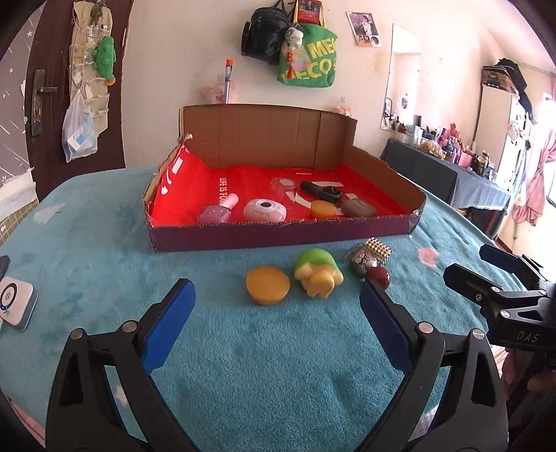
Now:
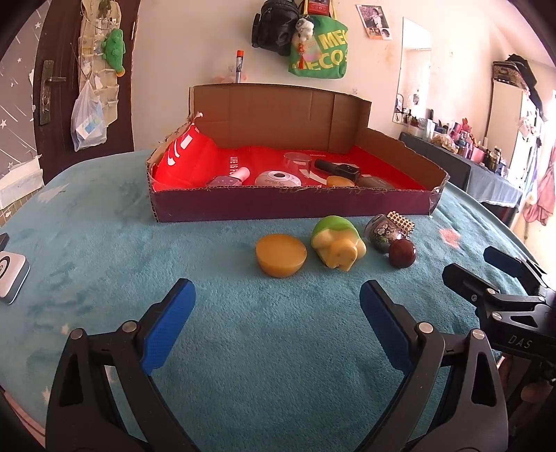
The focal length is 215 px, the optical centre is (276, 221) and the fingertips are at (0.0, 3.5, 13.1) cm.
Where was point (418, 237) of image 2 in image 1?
[396, 259]
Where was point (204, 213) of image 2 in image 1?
[198, 245]
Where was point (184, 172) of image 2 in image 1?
[177, 201]
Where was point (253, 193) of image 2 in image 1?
[241, 229]
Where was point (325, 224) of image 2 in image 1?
[305, 258]
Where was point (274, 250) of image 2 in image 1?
[261, 282]
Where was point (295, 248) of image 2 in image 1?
[280, 280]
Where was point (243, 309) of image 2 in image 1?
[237, 334]
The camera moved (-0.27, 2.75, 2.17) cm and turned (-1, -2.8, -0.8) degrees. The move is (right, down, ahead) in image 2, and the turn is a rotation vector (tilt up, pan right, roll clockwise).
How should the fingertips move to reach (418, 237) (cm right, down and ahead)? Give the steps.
Same point in image 1: (396, 259)
Lens distortion: too large to triangulate
Depth ≈ 21.0 cm
Right of the camera ≈ 16.6 cm
Down from the camera ≈ 1.8 cm
From the fingertips = (right, down, depth) − fingertips = (16.6, 1.8, 21.0) − (0.0, 3.5, 13.1) = (16.6, -1.7, 7.9) cm
Would the fingertips close on that exact spot? no
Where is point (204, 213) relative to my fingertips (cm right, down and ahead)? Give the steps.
Same point in image 1: (198, 245)
Lens distortion: small
Corrected for the turn = (198, 245) rotated by (1, 2.8, 0.8) degrees = (210, 240)
Shift in y = 240 − 213 = 27 px
Pixels from centre = 240 − 221 = 19 px
Depth = (focal length × move down − pixels from centre × move ahead) ÷ shift = (215 × 2.75 − 19 × 2.17) ÷ 27 = (591.25 − 41.23) ÷ 27 = 550.02 ÷ 27 = 20.4 cm
Right of the camera ≈ -7.0 cm
Down from the camera ≈ -0.8 cm
From the fingertips = (right, down, depth) − fingertips = (-7.0, -0.8, 20.4) − (0.0, 3.5, 13.1) = (-7.0, -4.3, 7.3) cm
Would the fingertips close on that exact spot? no
